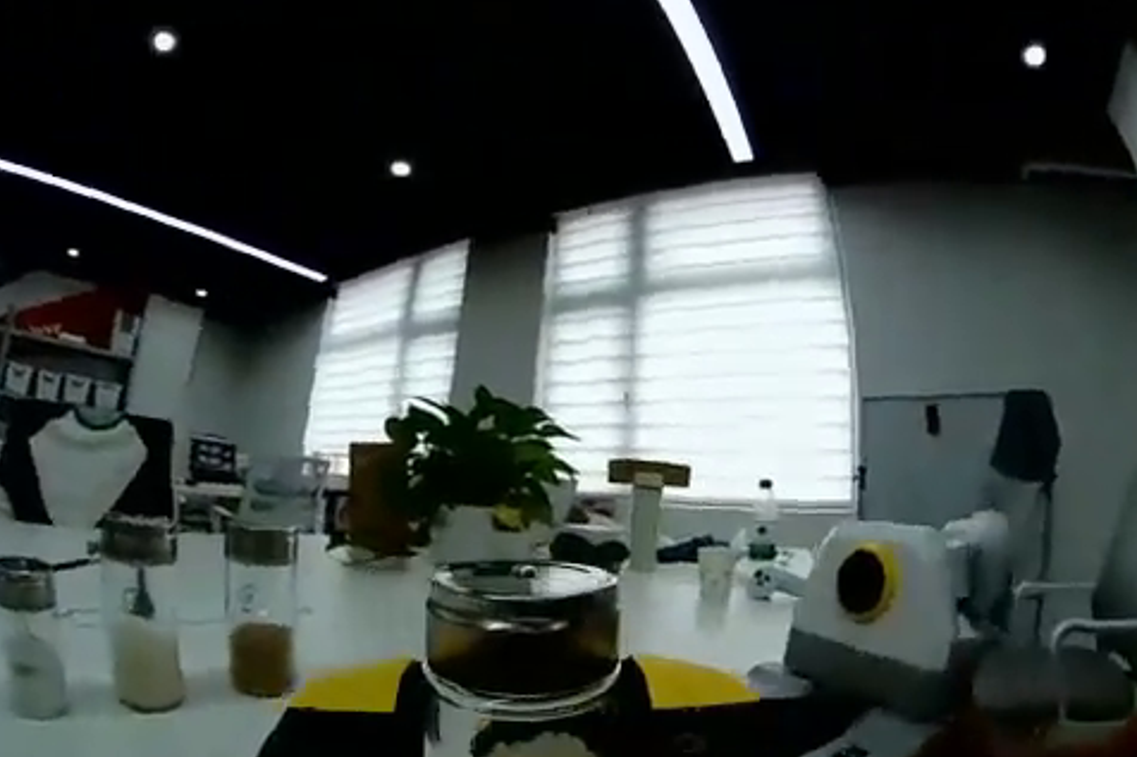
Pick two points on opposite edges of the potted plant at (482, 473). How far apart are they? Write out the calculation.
Actual span ~ 34.9 cm
Opposite edges: (394, 480), (570, 467)
Span in pixels = sqrt((570 - 394)**2 + (480 - 467)**2) = 176 px
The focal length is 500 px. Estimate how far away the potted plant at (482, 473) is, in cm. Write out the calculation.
Depth = focal length * actual span / span in pixels = 500 * 34.9 / 176 = 99.1 cm
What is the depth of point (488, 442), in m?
0.956
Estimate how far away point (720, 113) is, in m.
1.759
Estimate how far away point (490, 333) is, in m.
3.142
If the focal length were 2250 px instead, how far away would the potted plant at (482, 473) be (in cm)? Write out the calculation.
Depth = focal length * actual span / span in pixels = 2250 * 34.9 / 176 = 446.2 cm
